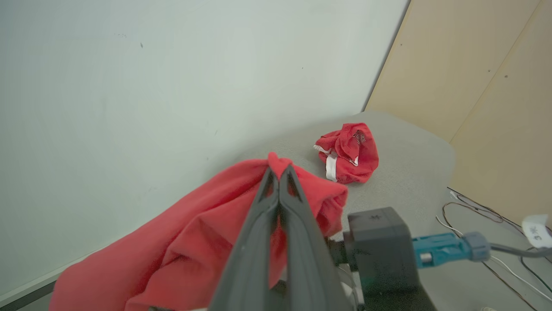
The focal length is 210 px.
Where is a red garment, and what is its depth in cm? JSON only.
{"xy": [347, 149], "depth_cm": 53.8}
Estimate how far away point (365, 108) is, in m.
1.493
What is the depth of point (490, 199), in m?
1.102
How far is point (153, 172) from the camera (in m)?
0.547
